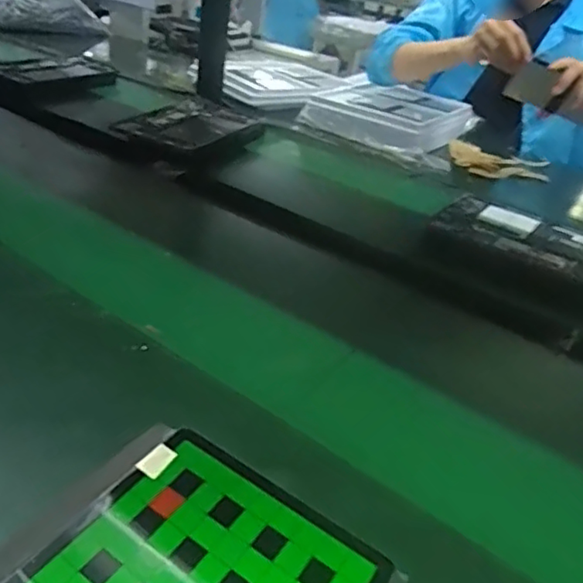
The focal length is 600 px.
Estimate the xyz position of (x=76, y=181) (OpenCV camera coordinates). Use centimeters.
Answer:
(-34.1, -17.5, 92.8)

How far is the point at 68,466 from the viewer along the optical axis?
0.45 m

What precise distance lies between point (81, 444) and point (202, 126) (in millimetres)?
732

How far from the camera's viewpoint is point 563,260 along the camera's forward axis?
2.552ft

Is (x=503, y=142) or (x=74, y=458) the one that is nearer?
(x=74, y=458)

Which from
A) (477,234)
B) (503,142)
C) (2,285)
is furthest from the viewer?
(503,142)

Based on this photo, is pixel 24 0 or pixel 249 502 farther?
pixel 24 0

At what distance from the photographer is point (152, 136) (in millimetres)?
989

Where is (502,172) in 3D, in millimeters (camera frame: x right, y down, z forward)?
(383, -217, 1114)

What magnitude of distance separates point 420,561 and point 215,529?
15.2 centimetres

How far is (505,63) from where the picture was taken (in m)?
0.97

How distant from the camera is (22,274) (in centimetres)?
61.0

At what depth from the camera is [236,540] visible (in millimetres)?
365

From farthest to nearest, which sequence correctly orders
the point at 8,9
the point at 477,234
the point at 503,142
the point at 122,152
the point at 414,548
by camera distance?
the point at 8,9
the point at 503,142
the point at 122,152
the point at 477,234
the point at 414,548

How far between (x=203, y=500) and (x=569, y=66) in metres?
0.89

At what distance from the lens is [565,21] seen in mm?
1196

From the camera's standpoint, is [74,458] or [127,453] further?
[74,458]

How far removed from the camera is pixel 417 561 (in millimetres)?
431

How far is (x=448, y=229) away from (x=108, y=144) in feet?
1.88

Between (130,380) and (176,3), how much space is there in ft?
5.79

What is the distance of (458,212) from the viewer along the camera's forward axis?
33.54 inches

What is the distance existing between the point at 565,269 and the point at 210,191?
48.7 centimetres

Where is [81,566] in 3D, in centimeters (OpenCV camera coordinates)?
(-11.8, 15.4, 33.9)
